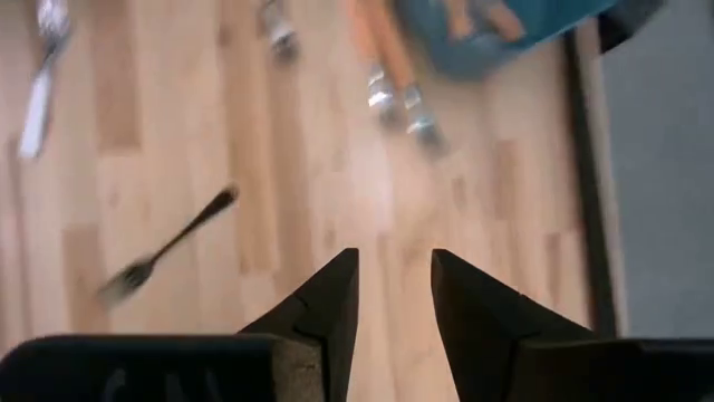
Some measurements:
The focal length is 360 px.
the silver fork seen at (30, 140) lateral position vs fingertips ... left: 35 cm
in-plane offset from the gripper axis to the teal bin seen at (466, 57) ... right: 11 cm, then up: 7 cm
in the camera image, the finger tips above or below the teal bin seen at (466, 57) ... below
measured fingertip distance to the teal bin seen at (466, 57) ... 37 cm
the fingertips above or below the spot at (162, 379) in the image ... above
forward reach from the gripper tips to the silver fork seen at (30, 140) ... 27 cm
